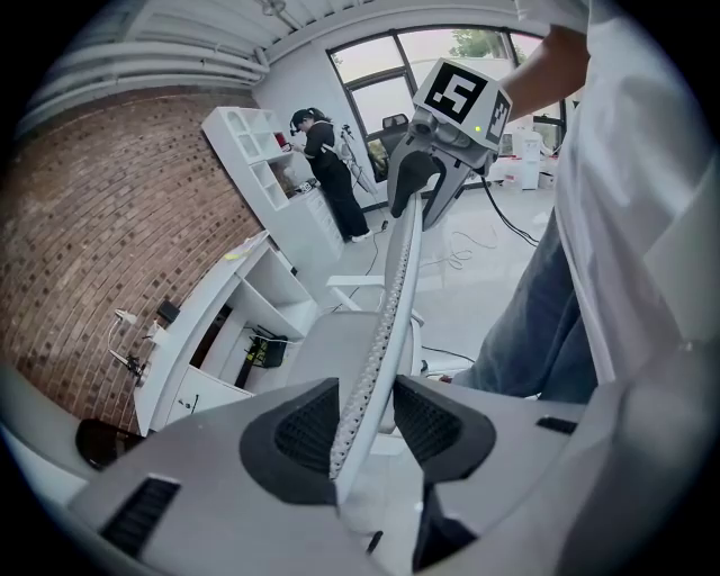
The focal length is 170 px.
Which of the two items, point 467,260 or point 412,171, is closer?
point 412,171

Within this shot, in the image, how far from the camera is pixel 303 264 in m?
1.962

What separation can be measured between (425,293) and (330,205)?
1.449 meters

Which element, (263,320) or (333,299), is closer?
(263,320)

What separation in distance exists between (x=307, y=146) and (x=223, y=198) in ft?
2.996

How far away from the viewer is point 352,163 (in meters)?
1.502

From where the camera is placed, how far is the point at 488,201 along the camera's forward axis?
5.588ft

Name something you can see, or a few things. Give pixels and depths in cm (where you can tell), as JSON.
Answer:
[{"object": "desk", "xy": [200, 306]}, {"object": "brick wall", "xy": [101, 224]}, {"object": "shelves", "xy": [264, 169], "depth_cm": 136.4}]

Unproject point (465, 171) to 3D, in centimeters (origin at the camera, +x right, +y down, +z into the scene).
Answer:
(11.8, -13.6, 15.4)

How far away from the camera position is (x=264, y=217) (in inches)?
60.18

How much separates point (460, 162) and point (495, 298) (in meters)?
1.121

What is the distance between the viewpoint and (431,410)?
0.066m

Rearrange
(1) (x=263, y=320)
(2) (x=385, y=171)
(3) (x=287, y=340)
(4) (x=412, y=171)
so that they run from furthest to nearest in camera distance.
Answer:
1. (2) (x=385, y=171)
2. (3) (x=287, y=340)
3. (1) (x=263, y=320)
4. (4) (x=412, y=171)

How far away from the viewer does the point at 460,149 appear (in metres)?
0.143

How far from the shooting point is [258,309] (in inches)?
42.08

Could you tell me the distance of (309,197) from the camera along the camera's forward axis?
1.449 m

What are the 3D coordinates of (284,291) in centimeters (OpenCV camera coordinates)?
(-68.1, 2.0, 139.0)

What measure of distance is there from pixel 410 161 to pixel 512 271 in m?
1.341
